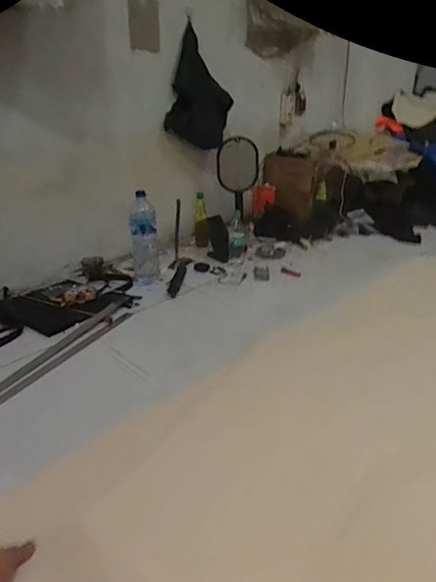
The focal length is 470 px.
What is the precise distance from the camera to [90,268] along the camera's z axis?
5.212 ft

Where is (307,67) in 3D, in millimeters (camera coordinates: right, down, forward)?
(411, -1023, 2140)

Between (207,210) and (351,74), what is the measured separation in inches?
43.69

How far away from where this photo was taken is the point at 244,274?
1.616m

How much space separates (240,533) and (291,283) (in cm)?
92.6

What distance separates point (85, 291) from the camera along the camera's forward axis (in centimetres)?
142.2

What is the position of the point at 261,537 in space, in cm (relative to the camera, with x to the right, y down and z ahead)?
(7.1, 40.3, 76.3)

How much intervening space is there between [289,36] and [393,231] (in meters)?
1.012

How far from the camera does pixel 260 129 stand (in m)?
2.072

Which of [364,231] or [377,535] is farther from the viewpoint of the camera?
[364,231]

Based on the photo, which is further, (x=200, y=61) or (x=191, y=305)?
(x=200, y=61)

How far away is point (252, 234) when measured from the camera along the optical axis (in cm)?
196.6

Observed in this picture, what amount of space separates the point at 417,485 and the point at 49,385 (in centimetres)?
80.9

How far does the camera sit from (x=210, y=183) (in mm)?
1874

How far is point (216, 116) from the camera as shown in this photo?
1.788 metres

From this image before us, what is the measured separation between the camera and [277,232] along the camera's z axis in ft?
6.580

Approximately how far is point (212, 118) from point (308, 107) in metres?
0.663

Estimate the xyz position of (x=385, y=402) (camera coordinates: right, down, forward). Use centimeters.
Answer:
(31.3, 20.8, 87.4)

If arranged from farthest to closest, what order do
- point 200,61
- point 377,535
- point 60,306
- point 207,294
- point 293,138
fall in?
point 293,138 → point 200,61 → point 207,294 → point 60,306 → point 377,535

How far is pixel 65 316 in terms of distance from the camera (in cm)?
133.9

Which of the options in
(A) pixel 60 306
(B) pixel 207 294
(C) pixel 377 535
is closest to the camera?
(C) pixel 377 535

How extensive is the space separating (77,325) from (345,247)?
1.078 meters
